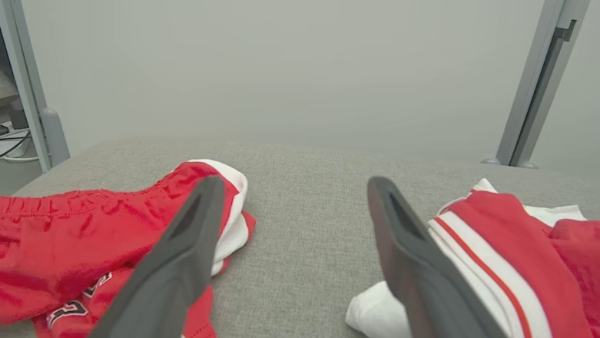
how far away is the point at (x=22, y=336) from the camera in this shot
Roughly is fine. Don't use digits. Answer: Twenty-one centimetres.
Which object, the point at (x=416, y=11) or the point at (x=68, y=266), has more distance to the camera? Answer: The point at (x=416, y=11).
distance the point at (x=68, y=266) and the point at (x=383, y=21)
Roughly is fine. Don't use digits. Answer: Fifty-eight centimetres.
